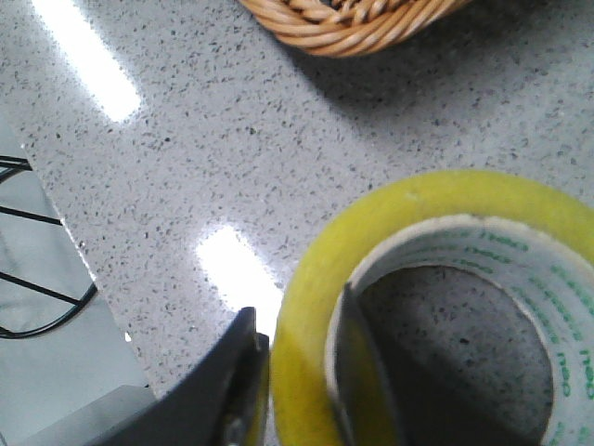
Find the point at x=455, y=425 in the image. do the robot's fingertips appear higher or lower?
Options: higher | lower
higher
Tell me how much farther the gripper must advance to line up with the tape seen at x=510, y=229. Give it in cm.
1.4 centimeters
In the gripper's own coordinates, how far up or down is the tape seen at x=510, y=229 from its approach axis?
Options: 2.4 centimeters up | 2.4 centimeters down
2.4 centimeters up
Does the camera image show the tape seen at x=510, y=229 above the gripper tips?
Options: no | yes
yes
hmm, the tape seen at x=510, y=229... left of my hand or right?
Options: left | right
right
